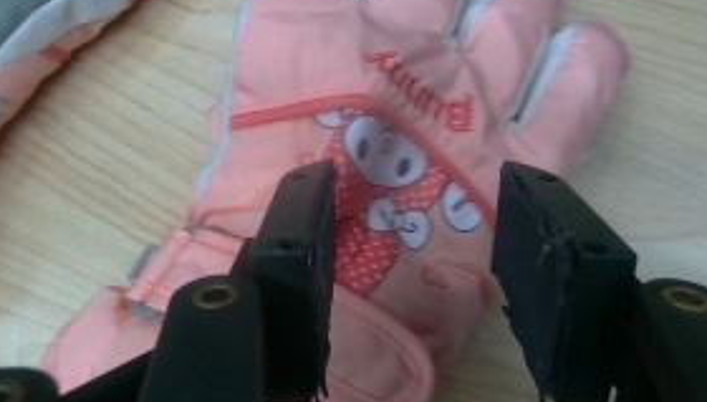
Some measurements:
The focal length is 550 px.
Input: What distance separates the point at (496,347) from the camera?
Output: 152 millimeters
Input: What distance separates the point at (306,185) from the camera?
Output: 94 millimeters
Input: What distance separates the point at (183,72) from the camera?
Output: 194 millimeters
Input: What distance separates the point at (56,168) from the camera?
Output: 188 millimeters
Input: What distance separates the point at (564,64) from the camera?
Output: 144 millimeters
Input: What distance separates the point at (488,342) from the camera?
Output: 153 millimeters
